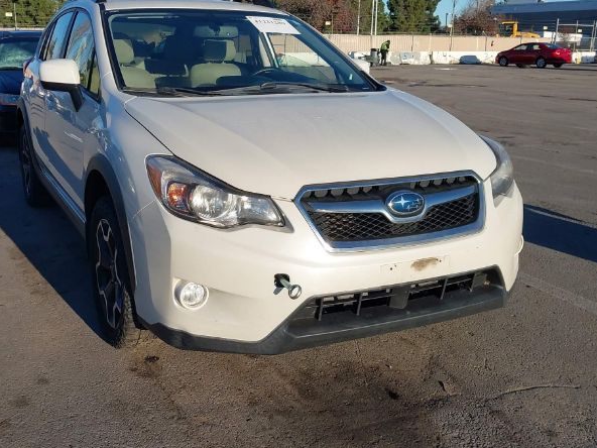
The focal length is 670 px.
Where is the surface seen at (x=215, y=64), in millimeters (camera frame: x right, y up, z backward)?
(-519, 999, -4109)

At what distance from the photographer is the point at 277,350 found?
9.43 ft

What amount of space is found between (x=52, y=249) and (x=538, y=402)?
3653 mm

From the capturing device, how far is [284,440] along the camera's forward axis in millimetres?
2883

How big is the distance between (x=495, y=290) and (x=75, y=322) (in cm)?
236

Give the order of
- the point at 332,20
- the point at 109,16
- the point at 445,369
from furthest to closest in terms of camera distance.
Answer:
the point at 332,20, the point at 109,16, the point at 445,369

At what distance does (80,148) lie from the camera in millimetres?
3888

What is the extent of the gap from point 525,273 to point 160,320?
295 cm

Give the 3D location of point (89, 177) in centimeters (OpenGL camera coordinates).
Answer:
(-114, 25, -357)

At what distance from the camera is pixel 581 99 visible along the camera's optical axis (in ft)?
64.8

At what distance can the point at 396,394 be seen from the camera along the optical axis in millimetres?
3285

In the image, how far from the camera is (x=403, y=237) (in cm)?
295

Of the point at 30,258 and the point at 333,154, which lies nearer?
the point at 333,154

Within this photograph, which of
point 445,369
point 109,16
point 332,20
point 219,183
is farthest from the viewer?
point 332,20

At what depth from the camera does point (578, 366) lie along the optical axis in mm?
3594

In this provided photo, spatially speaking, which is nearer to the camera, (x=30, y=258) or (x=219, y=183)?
(x=219, y=183)

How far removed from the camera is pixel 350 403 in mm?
3186

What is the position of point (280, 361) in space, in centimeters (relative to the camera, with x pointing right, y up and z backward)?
(-10, -72, -355)

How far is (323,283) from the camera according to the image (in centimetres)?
277

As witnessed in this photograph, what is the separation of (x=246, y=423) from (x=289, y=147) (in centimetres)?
124

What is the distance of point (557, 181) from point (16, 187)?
20.4ft

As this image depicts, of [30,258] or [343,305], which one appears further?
[30,258]

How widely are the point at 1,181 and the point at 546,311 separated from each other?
602 cm
